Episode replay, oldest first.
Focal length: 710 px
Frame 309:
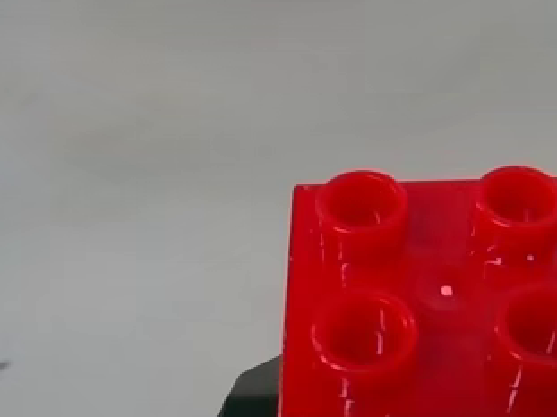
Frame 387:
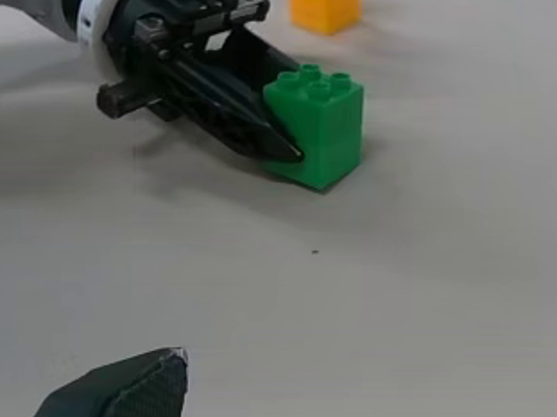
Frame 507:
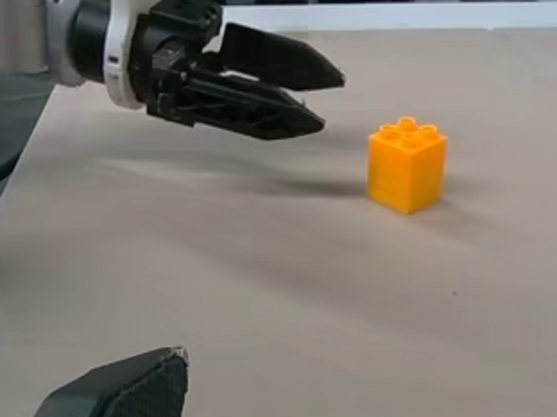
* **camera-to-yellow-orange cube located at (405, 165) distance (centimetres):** 36
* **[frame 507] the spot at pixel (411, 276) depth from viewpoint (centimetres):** 33
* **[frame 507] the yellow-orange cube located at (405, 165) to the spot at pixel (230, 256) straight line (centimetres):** 10
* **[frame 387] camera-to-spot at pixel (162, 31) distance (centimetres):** 30
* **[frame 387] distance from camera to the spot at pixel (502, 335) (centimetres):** 23
